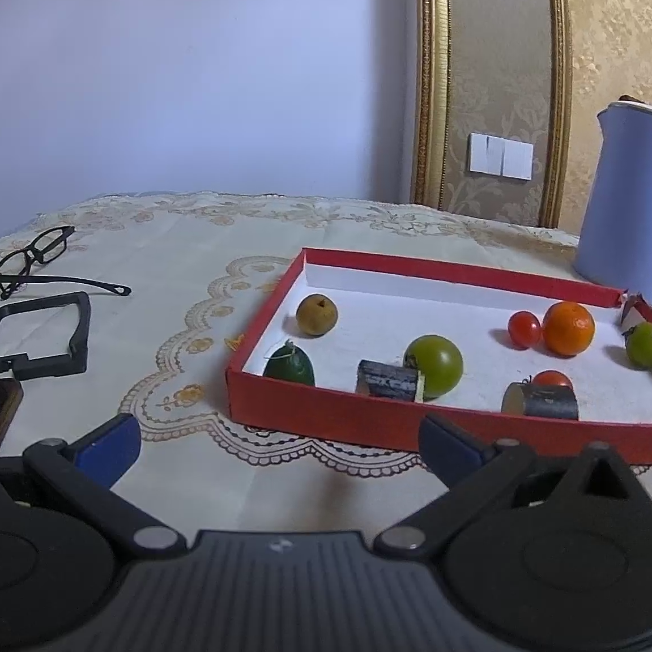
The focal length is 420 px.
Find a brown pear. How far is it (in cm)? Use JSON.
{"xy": [316, 314], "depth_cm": 28.0}
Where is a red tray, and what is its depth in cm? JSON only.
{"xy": [270, 409], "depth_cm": 20.1}
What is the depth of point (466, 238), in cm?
51.5
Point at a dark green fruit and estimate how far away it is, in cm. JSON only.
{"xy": [290, 365], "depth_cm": 20.5}
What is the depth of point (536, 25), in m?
0.684
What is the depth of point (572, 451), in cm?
16.4
